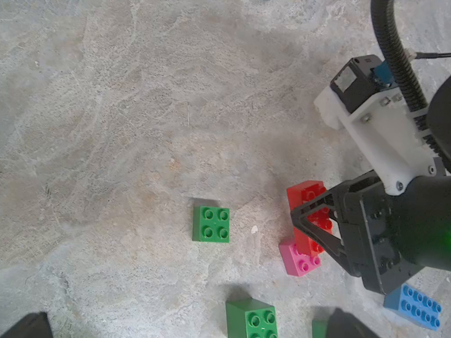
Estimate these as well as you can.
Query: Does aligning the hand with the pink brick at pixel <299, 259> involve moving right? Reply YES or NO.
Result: YES
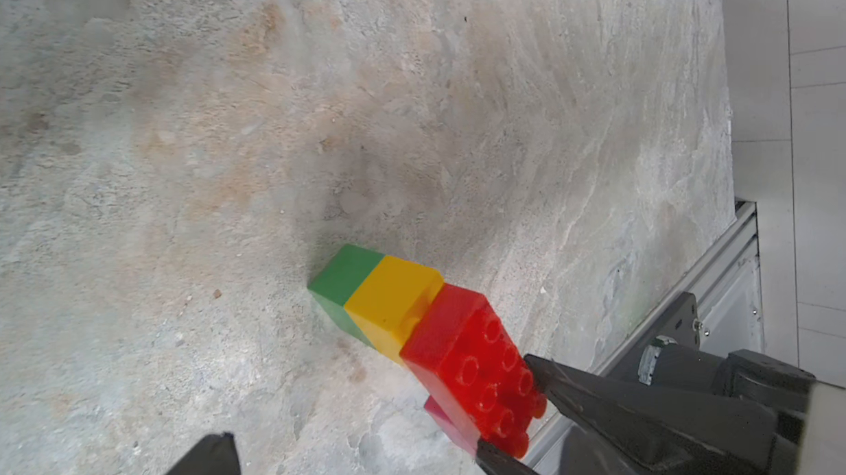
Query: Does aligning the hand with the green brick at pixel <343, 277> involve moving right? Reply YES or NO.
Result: NO
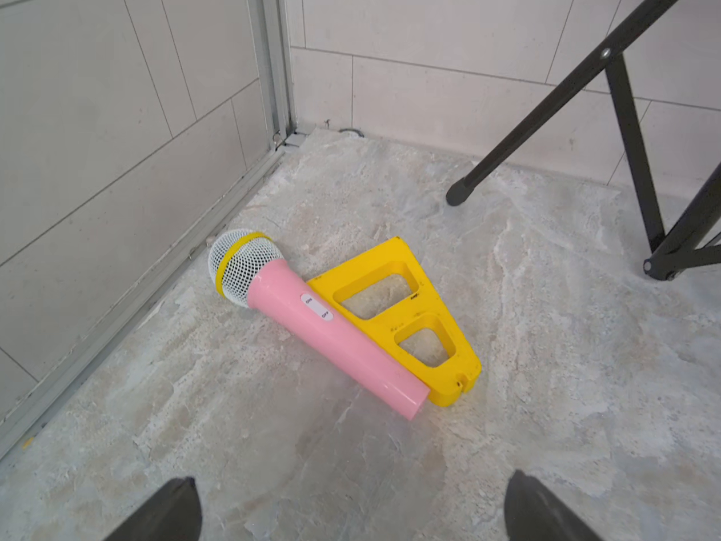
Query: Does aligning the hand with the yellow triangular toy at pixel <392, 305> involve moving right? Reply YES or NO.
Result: YES
